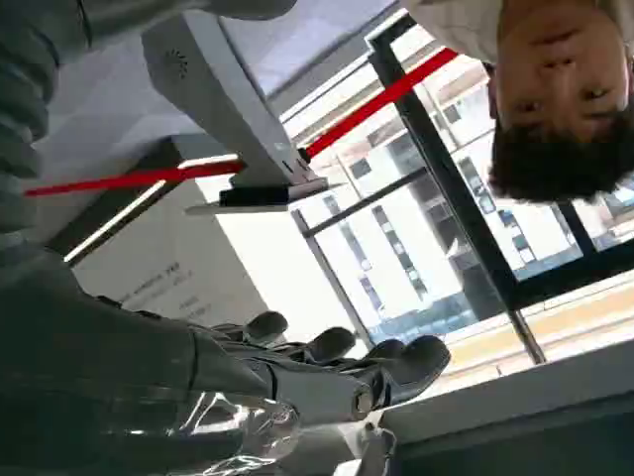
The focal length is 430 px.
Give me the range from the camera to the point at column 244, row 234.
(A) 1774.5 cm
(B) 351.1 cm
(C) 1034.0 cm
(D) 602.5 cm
B

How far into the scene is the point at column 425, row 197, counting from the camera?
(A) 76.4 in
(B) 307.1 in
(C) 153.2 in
C

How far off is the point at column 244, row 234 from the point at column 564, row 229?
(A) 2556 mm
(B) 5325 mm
A

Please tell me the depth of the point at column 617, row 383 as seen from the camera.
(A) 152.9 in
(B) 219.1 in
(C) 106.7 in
C

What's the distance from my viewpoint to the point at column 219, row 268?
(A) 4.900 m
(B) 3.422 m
B

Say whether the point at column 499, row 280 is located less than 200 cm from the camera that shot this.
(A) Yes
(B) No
B

